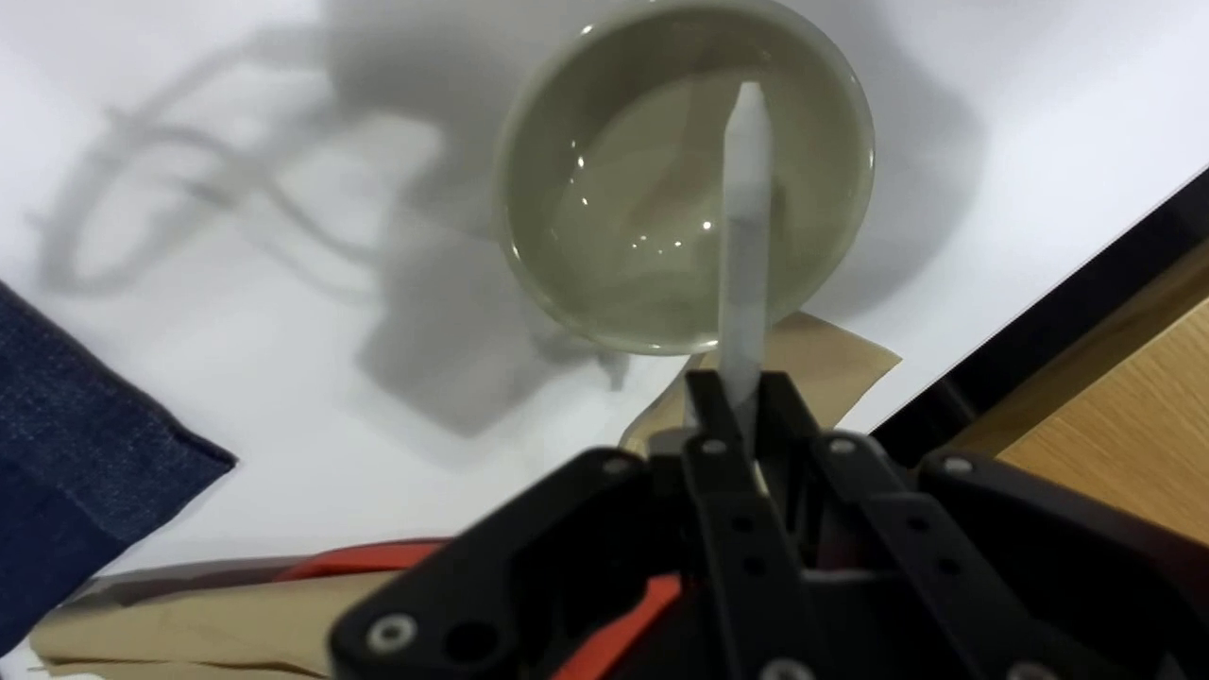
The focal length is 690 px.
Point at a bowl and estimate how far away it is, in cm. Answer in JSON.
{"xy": [615, 124], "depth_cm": 26.8}
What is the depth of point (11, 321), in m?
0.287
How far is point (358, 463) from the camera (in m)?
0.365
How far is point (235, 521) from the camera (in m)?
0.377
